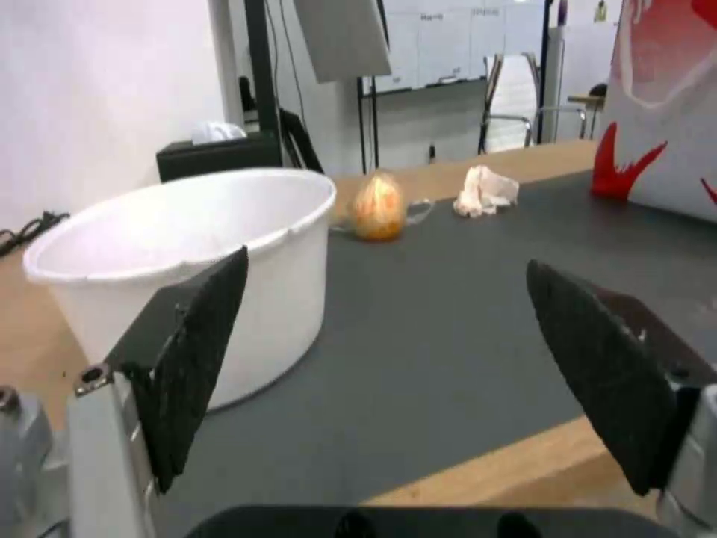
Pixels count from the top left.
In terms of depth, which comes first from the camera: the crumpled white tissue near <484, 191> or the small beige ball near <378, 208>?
The small beige ball, by the look of it.
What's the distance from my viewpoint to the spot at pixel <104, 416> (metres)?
Depth: 0.067 metres.
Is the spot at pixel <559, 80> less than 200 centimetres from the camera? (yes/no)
No
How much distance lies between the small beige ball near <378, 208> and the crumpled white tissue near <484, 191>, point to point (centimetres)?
It comes to 19.4 centimetres.
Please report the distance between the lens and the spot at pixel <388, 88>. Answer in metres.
It's about 2.825 metres away.
